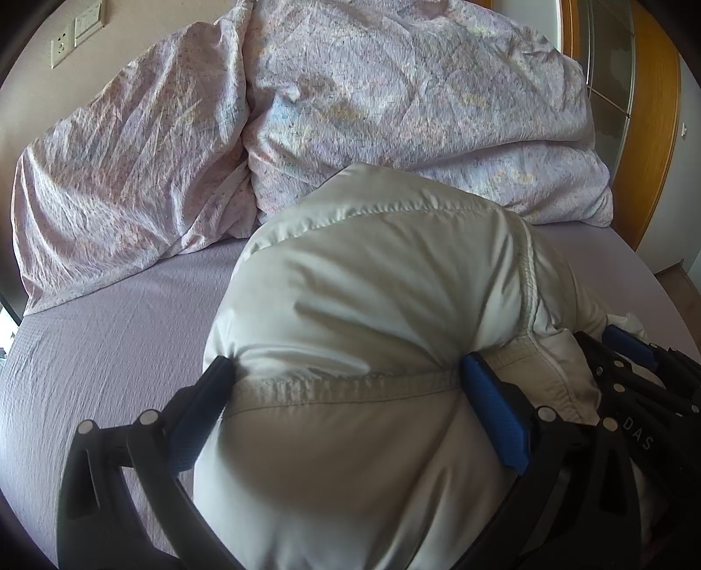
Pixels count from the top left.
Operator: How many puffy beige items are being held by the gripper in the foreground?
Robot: One item
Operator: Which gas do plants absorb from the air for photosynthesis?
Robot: Carbon dioxide
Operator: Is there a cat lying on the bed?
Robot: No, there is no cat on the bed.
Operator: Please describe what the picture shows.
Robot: Black grippers with blue pads are positioned at a puffy beige padded item on a bed with a pale purple sheet, with crumpled floral bedding behind it.
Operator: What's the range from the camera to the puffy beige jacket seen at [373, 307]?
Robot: The scene depth at the puffy beige jacket seen at [373, 307] is 4.1 in.
